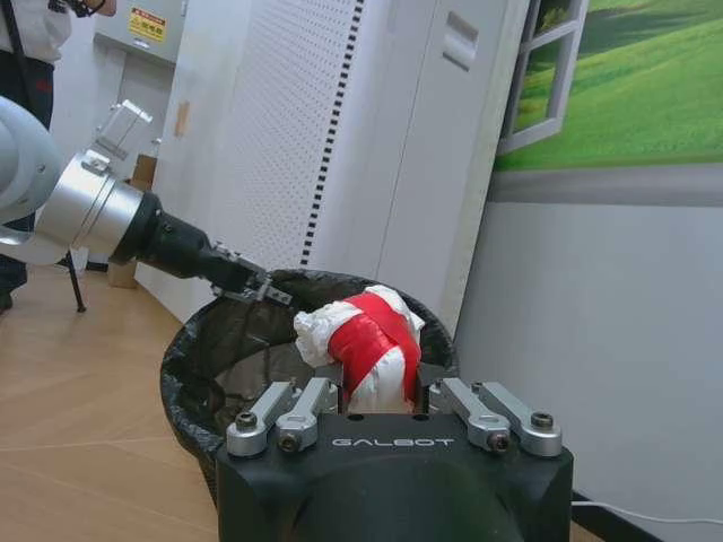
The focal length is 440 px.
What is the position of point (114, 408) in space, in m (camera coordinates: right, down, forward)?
(-0.550, 0.306, 0.991)

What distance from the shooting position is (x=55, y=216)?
320 mm

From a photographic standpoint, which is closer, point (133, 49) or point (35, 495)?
point (35, 495)

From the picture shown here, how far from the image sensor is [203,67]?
1.870 metres

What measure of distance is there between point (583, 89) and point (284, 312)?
3.135ft

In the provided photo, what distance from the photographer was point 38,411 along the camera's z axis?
0.905 metres

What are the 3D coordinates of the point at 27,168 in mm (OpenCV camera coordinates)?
(-233, -74, 308)

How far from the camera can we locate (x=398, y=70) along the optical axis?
64.9 centimetres

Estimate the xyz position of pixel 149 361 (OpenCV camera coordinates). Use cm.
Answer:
(-63.3, 27.1, 134.0)

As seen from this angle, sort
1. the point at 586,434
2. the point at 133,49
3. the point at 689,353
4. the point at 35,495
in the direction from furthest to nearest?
the point at 133,49 → the point at 586,434 → the point at 689,353 → the point at 35,495

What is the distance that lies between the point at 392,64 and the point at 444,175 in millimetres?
194

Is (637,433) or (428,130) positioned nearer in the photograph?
(428,130)

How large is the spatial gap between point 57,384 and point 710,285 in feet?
4.620

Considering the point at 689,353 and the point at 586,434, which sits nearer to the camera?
the point at 689,353

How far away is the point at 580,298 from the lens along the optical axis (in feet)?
3.190

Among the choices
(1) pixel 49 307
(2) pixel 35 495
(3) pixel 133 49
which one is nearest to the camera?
(2) pixel 35 495

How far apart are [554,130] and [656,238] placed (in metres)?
0.362

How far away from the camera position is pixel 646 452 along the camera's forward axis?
829 mm

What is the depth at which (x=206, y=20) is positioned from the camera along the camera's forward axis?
77.22 inches

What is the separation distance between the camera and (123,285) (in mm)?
2424

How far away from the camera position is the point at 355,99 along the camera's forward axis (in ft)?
2.057

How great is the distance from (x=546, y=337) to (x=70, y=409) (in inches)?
42.35

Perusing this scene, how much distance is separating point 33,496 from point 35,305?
4.369 ft
